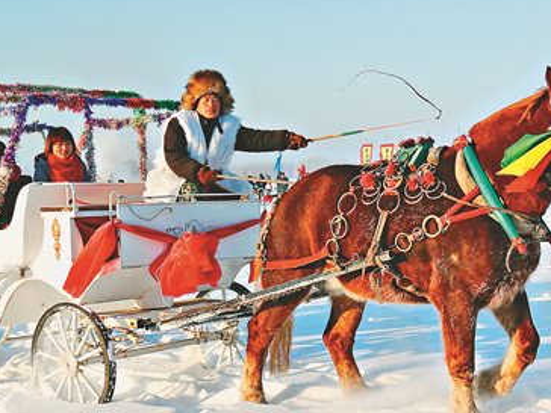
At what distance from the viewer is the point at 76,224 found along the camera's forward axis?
6.13 m

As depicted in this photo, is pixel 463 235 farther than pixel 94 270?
No

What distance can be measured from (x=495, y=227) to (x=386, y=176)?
81 cm

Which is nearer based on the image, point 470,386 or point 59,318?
point 470,386

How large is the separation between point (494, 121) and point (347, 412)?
79.3 inches

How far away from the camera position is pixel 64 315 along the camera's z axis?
241 inches

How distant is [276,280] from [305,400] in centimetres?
83

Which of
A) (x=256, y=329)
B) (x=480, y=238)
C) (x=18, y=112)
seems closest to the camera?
(x=480, y=238)

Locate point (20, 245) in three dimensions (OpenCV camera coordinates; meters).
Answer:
(-1.89, 0.30, 6.67)

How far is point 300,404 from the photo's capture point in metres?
5.66

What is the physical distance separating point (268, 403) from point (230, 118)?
214cm

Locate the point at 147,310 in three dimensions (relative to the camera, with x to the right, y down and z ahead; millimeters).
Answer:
(-897, 740, 6195)

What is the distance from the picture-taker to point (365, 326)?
9.11m

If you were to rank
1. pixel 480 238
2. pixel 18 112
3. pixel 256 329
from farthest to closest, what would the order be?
pixel 18 112 → pixel 256 329 → pixel 480 238

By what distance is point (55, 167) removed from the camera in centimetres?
766

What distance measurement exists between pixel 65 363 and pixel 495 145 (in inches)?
128

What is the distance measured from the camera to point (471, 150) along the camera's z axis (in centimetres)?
518

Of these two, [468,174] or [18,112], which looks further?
[18,112]

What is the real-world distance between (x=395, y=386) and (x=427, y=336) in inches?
88.3

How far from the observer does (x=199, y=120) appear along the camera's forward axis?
21.0ft

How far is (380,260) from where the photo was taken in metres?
5.23

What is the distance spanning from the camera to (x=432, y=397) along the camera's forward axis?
224 inches

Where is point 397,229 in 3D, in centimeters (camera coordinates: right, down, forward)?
(75, 14, 530)
